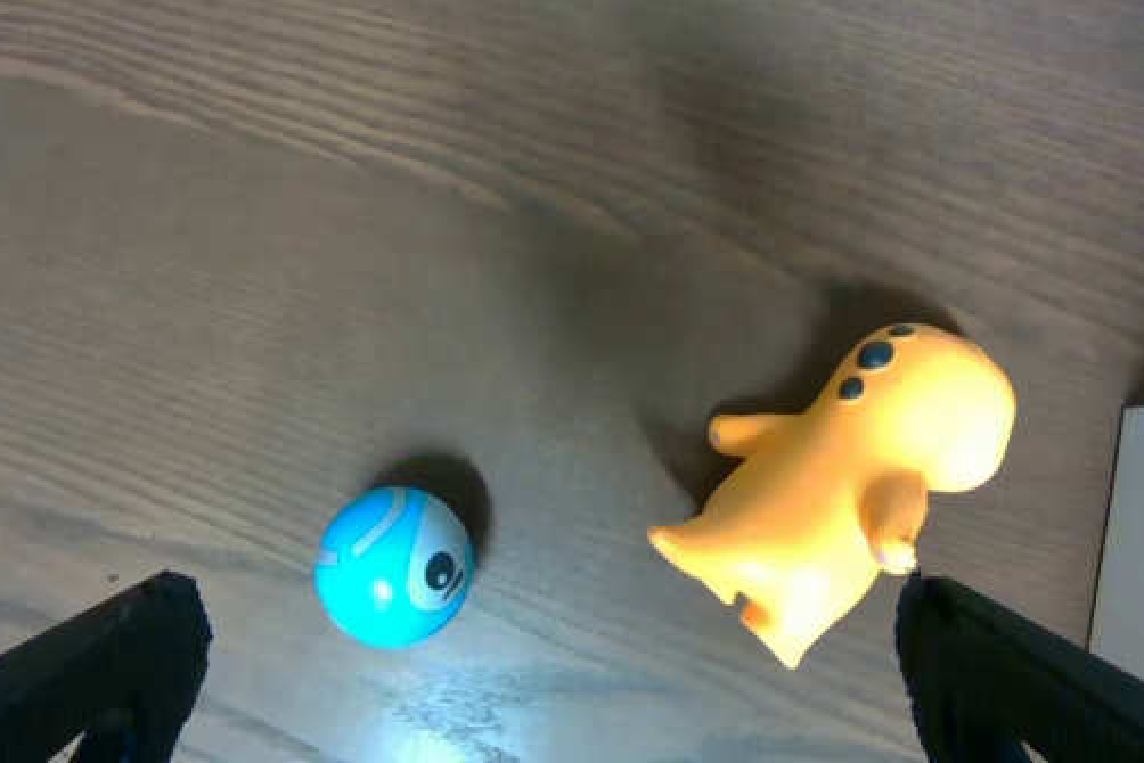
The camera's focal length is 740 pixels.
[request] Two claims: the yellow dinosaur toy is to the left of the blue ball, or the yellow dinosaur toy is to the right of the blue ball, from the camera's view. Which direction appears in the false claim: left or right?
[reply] left
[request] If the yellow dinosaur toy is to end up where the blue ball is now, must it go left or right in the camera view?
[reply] left
